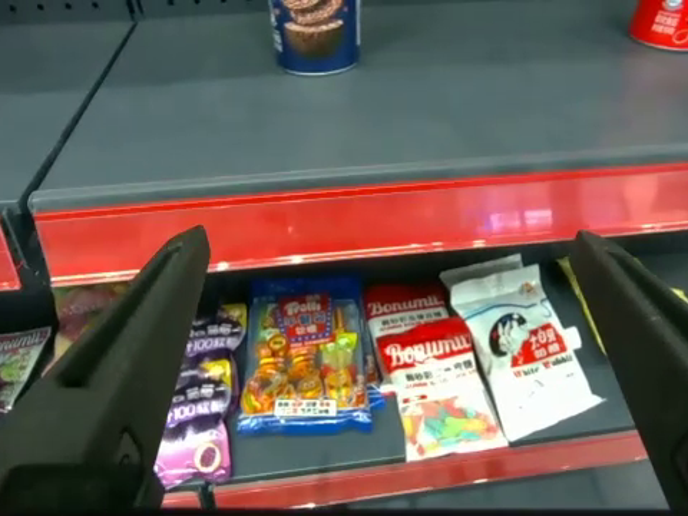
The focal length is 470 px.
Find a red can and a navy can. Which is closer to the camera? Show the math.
Red can: at (675, 23), depth ≈ 36.7 cm
Navy can: at (316, 23), depth ≈ 32.3 cm
Depths: 32.3 < 36.7
Closer to the camera: navy can
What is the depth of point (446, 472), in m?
0.559
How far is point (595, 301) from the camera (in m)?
0.112
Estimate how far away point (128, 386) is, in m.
0.081
